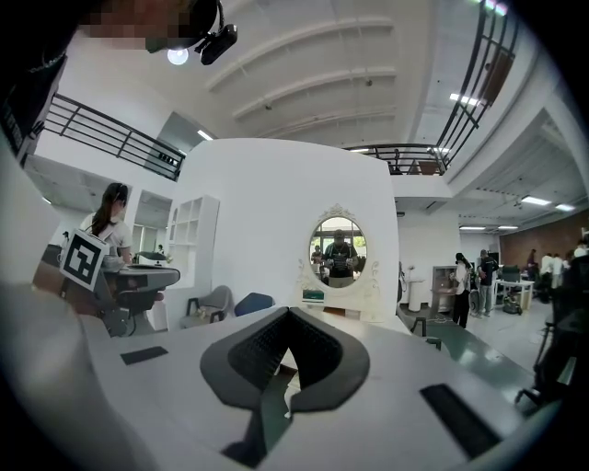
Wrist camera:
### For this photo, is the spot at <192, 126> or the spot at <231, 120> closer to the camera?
That's the spot at <192, 126>.

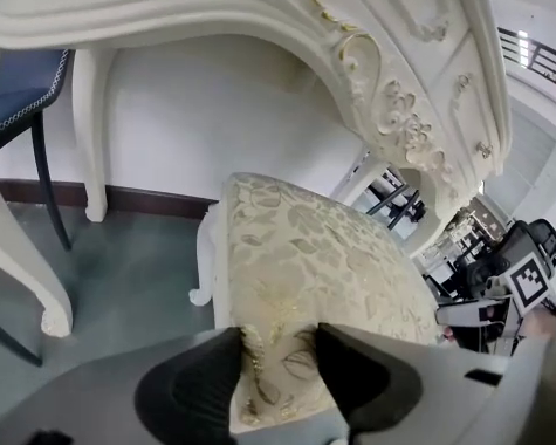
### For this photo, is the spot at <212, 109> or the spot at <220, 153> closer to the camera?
That's the spot at <212, 109>.

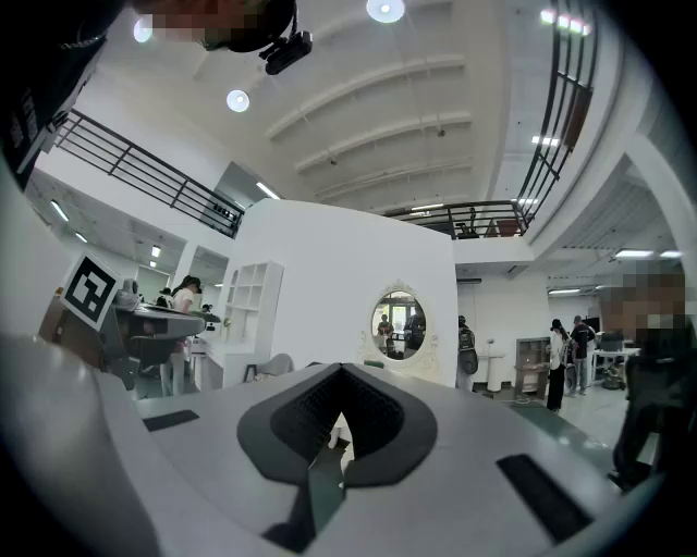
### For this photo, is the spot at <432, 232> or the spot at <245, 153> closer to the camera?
That's the spot at <432, 232>.

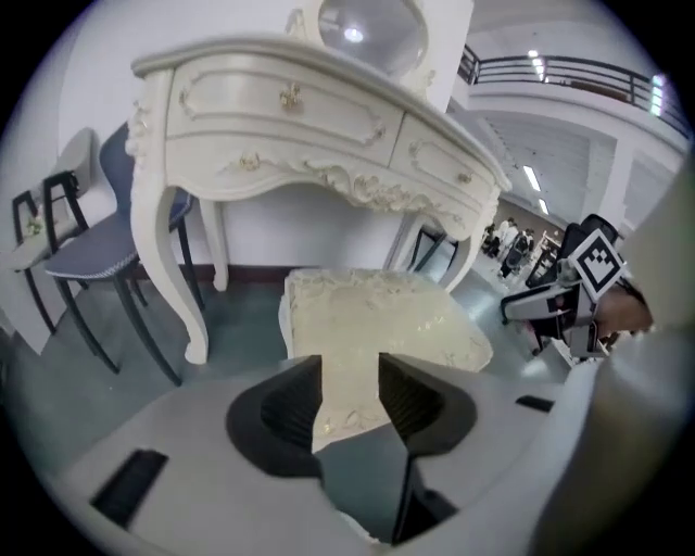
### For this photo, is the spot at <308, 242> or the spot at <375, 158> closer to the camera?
That's the spot at <375, 158>.

